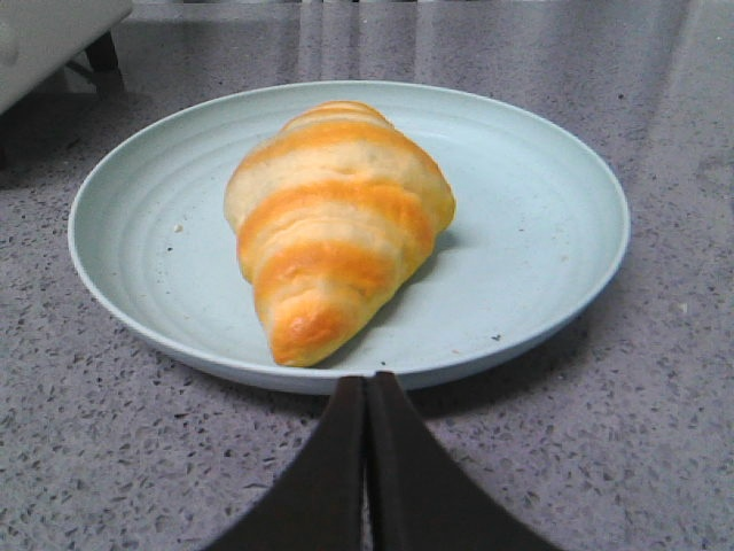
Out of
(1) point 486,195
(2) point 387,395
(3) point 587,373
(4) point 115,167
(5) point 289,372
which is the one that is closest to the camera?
(2) point 387,395

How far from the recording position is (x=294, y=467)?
3.14 inches

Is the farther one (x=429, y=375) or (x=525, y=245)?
(x=525, y=245)

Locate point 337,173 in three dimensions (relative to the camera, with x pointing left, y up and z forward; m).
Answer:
(0.011, 0.030, 0.186)

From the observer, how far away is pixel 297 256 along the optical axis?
0.174 meters

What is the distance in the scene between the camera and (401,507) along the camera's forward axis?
0.069 meters

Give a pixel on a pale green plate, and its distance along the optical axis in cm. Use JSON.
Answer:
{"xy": [540, 264], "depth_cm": 21.5}

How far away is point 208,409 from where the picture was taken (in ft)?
0.552

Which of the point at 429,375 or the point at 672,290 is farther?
the point at 672,290

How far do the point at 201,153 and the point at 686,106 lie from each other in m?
0.285

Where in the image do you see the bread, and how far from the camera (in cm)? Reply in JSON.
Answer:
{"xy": [334, 224], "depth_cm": 17.8}

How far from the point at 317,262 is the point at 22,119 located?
25.7 cm

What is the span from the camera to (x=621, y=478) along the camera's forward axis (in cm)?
15.1

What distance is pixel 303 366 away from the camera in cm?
17.1

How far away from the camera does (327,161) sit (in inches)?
7.39

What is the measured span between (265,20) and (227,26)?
3.7 centimetres

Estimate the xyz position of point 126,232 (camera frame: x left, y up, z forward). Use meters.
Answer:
(0.096, 0.012, 0.223)

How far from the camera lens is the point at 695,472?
0.152m

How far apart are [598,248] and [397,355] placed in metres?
0.083
